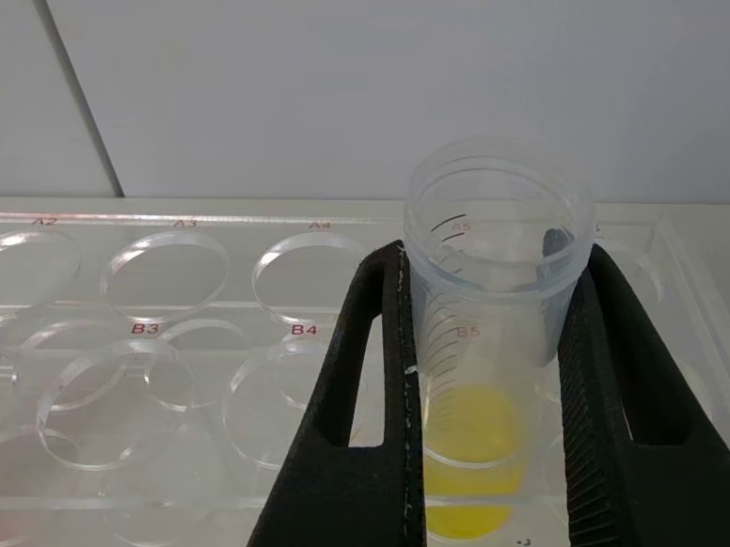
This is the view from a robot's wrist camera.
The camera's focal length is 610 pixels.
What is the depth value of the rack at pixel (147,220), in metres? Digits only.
0.28
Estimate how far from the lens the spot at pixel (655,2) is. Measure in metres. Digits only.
0.22
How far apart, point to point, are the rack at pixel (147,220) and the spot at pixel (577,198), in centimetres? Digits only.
21
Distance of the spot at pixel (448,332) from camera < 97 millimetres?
No.
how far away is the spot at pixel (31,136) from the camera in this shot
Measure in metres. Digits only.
0.28
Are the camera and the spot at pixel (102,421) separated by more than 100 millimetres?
Yes.
